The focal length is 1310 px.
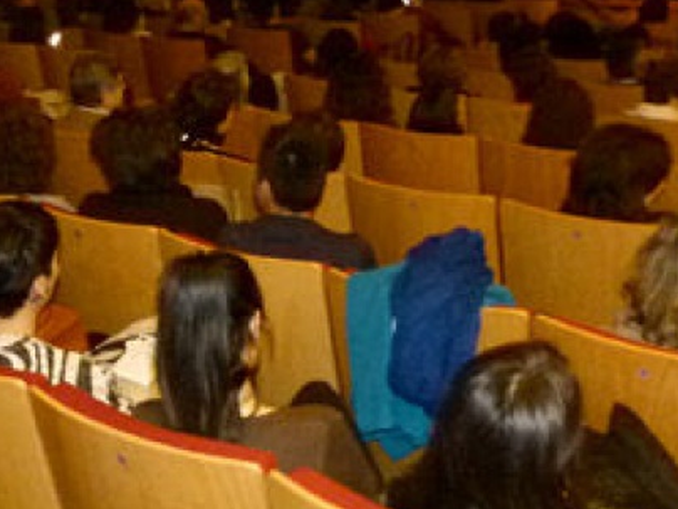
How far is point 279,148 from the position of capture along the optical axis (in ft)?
11.7

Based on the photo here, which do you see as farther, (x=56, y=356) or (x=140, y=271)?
(x=140, y=271)

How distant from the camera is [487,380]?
5.98 ft

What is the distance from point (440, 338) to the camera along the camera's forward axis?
8.98 ft

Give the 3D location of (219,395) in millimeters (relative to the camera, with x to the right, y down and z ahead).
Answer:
(-205, 239, 2244)

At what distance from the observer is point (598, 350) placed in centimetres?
257

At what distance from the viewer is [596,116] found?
5.96 m

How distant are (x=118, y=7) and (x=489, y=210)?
542 cm

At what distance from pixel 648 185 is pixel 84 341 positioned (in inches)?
67.3

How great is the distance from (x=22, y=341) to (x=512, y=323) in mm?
1016

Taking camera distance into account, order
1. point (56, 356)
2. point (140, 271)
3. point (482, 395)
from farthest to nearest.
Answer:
1. point (140, 271)
2. point (56, 356)
3. point (482, 395)

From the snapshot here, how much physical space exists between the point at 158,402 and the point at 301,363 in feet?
3.09

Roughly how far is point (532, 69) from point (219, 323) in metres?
4.31

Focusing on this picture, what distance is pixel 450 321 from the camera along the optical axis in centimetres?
274

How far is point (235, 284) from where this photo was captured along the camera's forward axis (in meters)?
2.21

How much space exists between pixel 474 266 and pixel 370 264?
28.5 inches

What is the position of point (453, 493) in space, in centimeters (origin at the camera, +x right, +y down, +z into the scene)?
(16, 33, 188)

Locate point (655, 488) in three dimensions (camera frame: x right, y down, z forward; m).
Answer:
(0.48, 0.35, 2.05)

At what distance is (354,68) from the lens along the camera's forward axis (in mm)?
5769

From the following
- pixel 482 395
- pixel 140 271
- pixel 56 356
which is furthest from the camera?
pixel 140 271

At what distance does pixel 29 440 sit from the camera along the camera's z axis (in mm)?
2130

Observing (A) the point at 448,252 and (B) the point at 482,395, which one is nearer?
(B) the point at 482,395
